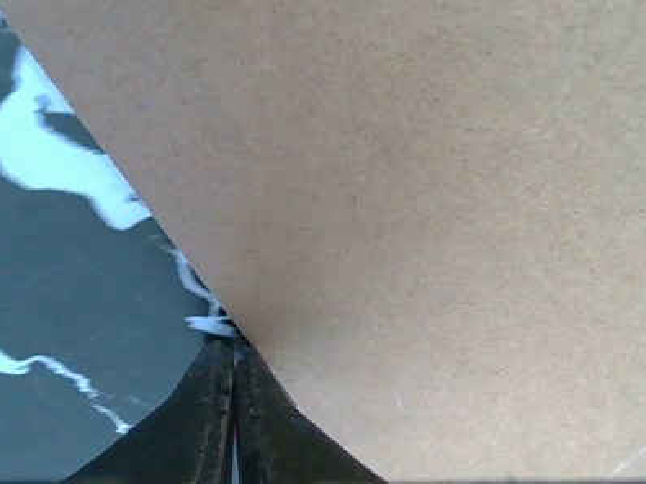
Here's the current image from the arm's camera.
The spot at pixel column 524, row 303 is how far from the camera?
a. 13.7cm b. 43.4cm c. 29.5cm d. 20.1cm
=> a.
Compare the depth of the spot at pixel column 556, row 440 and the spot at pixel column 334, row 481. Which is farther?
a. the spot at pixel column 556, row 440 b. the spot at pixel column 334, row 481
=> a.
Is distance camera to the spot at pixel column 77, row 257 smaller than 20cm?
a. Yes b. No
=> a.
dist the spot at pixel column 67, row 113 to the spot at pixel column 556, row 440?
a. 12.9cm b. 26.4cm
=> a.
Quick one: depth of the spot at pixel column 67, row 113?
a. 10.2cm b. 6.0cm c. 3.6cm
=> a.
